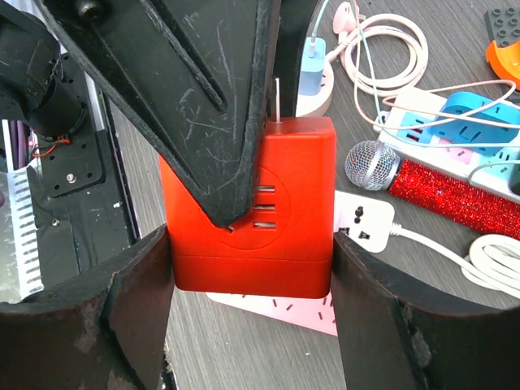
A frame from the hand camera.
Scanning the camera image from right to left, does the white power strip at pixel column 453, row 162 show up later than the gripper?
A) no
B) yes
A
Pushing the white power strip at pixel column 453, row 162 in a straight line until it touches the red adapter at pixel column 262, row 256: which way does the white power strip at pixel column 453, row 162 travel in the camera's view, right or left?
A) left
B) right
A
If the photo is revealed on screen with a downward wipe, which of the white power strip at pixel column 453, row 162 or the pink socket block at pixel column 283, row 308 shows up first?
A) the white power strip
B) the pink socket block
A
